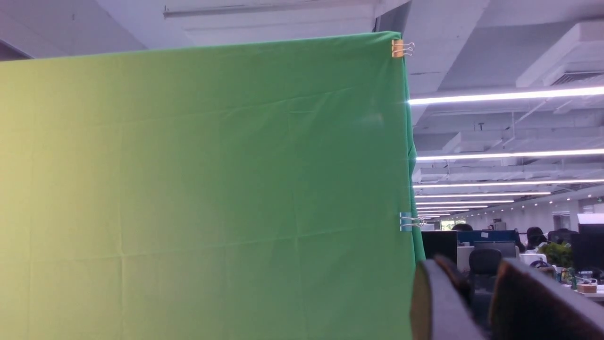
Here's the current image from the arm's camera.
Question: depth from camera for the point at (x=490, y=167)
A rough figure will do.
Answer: 453 centimetres

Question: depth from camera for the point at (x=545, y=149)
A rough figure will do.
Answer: 424 centimetres

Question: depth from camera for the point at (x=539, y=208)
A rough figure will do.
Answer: 462 centimetres

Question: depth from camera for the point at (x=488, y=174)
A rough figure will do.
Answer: 455 centimetres

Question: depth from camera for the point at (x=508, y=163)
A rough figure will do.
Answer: 451 centimetres

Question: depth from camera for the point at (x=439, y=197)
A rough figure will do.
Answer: 467 centimetres

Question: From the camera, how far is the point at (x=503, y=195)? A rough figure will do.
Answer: 464 centimetres

